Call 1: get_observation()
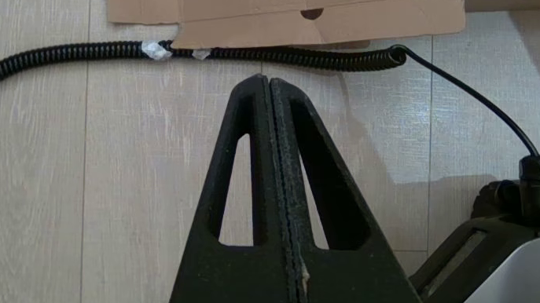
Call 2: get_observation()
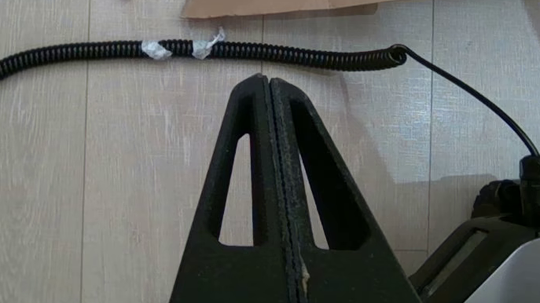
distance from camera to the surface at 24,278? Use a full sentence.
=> By my estimate, the surface at 24,278 is 601 mm from the camera.
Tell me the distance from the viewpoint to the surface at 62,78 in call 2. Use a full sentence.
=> The depth at the surface at 62,78 in call 2 is 587 mm.
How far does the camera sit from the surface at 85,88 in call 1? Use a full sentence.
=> The surface at 85,88 in call 1 has a depth from the camera of 592 mm.
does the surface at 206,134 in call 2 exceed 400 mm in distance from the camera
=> Yes
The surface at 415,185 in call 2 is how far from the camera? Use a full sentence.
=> From the lens, the surface at 415,185 in call 2 is about 639 mm away.
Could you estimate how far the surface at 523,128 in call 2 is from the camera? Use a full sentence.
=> Measured from the camera, the surface at 523,128 in call 2 is 648 mm away.
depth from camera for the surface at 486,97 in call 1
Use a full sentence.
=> The distance between the camera and the surface at 486,97 in call 1 comes out to 641 mm.
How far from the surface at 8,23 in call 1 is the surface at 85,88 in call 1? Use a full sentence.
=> From the surface at 85,88 in call 1 to the surface at 8,23 in call 1 it is 122 mm.
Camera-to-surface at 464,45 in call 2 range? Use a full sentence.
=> The surface at 464,45 in call 2 sits 634 mm from the camera.
